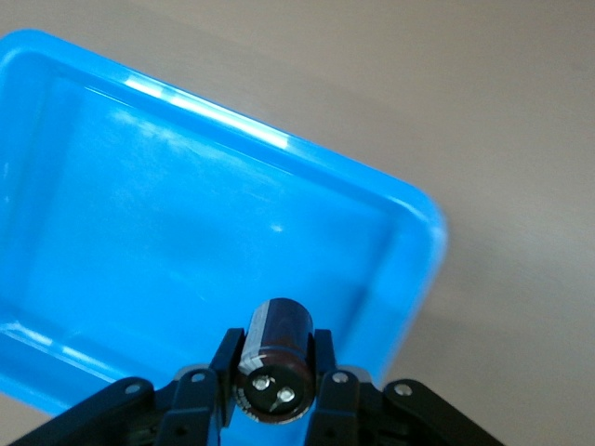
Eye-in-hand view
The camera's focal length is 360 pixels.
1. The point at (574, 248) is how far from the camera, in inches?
~9.8 inches
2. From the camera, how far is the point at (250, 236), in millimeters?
~269 millimeters
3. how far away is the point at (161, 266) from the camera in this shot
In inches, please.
~10.9 inches
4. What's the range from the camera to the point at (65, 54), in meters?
~0.232 meters
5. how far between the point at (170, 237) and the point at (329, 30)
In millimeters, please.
~188 millimeters
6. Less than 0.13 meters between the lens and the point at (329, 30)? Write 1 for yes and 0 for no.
0
